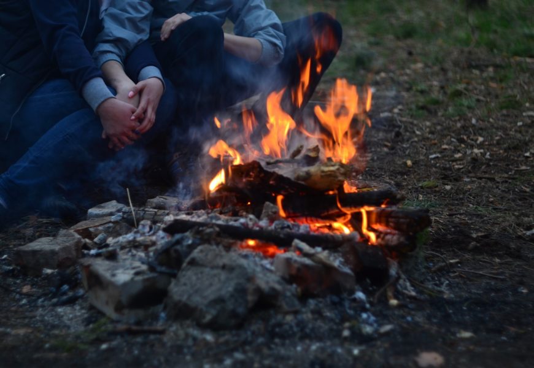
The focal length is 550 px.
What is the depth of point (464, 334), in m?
2.191
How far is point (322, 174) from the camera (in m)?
2.539
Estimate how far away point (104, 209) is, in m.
3.035
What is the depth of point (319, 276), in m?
2.271
